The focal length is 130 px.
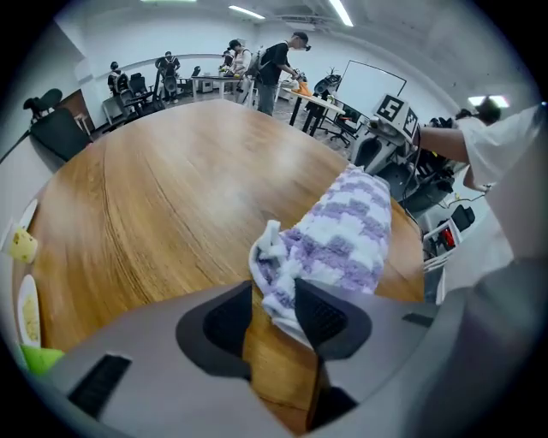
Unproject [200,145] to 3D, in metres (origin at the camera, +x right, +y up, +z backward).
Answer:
(-0.149, 0.151, -0.219)

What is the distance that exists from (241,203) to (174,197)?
96 millimetres

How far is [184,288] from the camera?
0.344 feet

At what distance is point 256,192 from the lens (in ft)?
0.618

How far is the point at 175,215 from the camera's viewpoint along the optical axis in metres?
0.139

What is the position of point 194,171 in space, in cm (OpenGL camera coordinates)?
(-12.8, 7.8, -18.1)

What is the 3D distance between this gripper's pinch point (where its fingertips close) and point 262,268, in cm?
2.6

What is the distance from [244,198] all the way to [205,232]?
7.1 cm

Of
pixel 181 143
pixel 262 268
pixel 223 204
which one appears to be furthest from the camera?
pixel 181 143

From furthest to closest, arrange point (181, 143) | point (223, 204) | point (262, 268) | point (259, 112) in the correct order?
point (259, 112)
point (181, 143)
point (223, 204)
point (262, 268)

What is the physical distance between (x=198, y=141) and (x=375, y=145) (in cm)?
39.1

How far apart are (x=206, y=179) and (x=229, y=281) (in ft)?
0.493

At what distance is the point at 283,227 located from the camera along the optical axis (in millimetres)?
168

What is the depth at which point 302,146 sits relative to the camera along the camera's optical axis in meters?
0.316

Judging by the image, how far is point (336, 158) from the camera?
1.133 feet

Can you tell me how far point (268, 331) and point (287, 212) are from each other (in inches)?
5.76

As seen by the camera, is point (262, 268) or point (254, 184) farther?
point (254, 184)

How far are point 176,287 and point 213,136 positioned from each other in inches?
11.81

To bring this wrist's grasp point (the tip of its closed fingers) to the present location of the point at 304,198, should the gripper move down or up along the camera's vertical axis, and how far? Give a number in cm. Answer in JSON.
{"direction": "up", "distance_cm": 8.8}

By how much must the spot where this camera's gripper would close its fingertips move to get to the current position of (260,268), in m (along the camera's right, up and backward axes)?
(-0.022, 0.004, -0.016)

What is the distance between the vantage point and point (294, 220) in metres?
0.179

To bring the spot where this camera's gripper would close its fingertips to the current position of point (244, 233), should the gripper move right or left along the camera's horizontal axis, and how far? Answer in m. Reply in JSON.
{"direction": "left", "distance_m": 0.043}

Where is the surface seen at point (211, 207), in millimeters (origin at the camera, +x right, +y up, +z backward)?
(-81, 16, -157)

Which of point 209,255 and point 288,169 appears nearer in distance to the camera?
point 209,255

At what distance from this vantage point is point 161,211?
5.43 inches

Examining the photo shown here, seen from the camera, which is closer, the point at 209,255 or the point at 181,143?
the point at 209,255

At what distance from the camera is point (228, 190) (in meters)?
0.178
